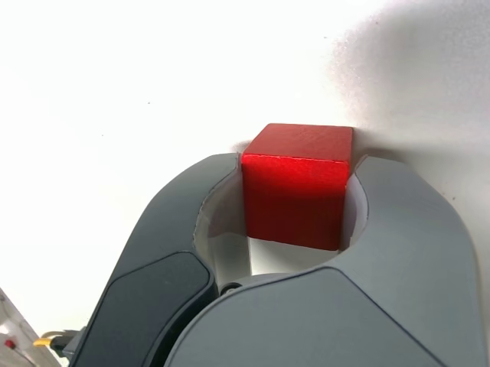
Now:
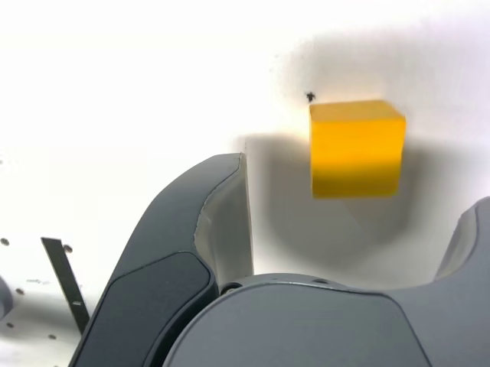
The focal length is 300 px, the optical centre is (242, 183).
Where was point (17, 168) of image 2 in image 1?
hidden
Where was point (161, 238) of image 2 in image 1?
on the gripper
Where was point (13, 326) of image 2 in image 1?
out of view
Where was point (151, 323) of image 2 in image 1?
on the gripper
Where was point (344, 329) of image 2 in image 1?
on the gripper
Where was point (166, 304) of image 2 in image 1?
on the gripper
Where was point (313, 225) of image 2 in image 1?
out of view
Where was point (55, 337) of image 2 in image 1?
out of view
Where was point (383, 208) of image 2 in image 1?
out of view
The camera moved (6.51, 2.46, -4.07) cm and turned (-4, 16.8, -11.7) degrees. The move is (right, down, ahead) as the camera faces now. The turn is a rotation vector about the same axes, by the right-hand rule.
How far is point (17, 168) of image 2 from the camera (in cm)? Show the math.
In image 1: hidden, so can't triangulate
Depth by eye ≈ 22.7 cm
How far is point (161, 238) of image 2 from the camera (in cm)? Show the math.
In image 1: it moves with the camera, so can't triangulate
Depth by eye ≈ 8.2 cm
